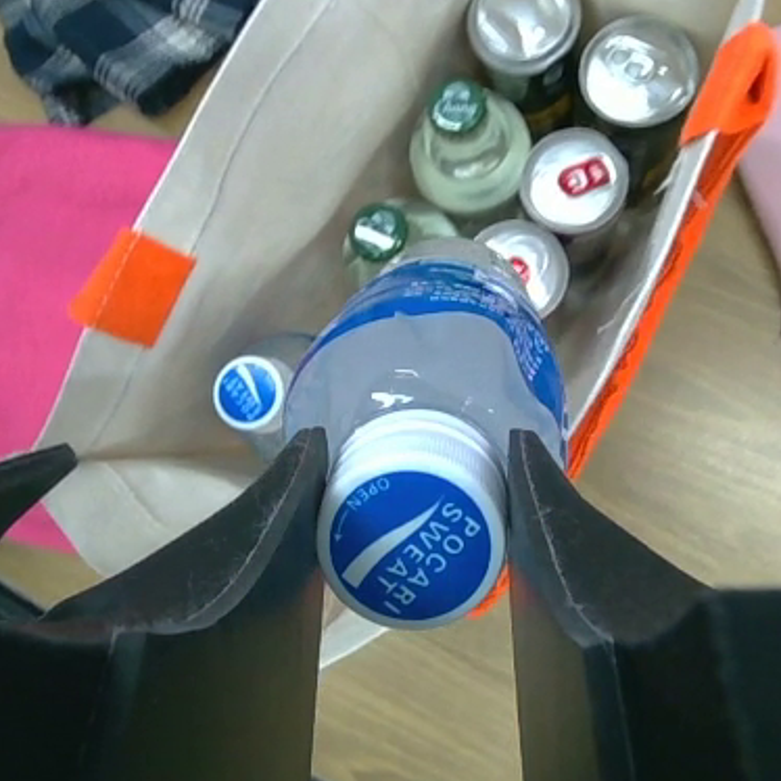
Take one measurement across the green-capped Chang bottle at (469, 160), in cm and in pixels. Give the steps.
Actual span: about 6.2 cm
Opposite edges: (446, 209), (501, 98)
Apparent span = sqrt((501 - 446)^2 + (209 - 98)^2) = 124 px
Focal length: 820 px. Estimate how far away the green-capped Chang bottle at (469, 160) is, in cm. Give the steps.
Depth = focal length * actual span / apparent span = 820 * 6.2 / 124 = 41.0 cm
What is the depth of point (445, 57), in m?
0.41
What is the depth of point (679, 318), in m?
0.52
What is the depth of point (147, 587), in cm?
8.0
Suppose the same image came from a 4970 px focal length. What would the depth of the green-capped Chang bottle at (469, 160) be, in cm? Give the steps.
Depth = focal length * actual span / apparent span = 4970 * 6.2 / 124 = 248.5 cm
